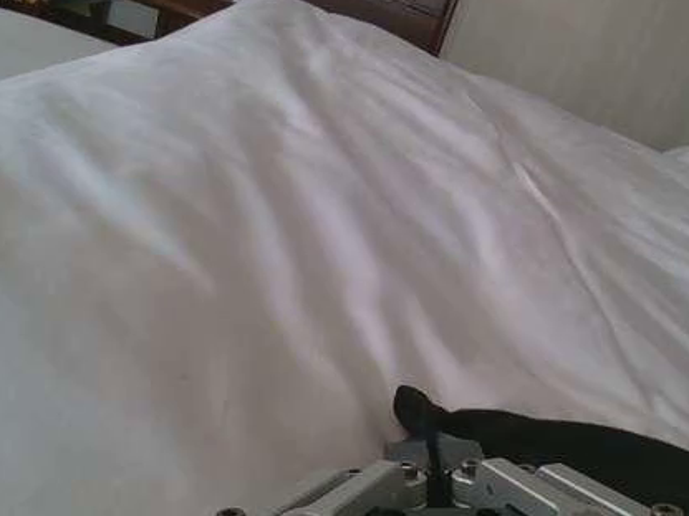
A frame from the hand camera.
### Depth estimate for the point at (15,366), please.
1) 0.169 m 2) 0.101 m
1)

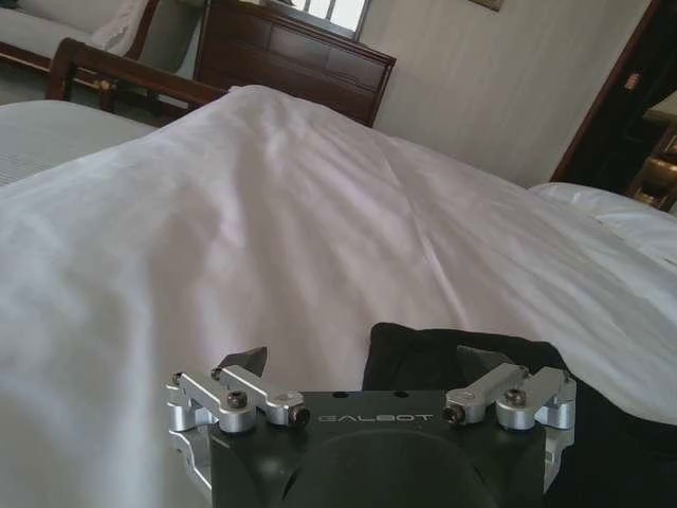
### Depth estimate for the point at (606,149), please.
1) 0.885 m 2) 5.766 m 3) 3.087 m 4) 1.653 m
3)

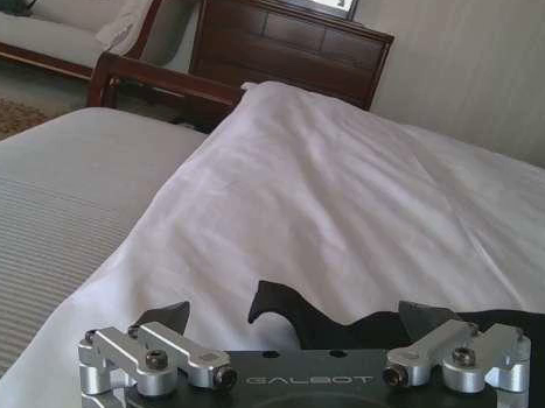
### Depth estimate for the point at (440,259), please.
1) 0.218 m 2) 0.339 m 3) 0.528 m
3)

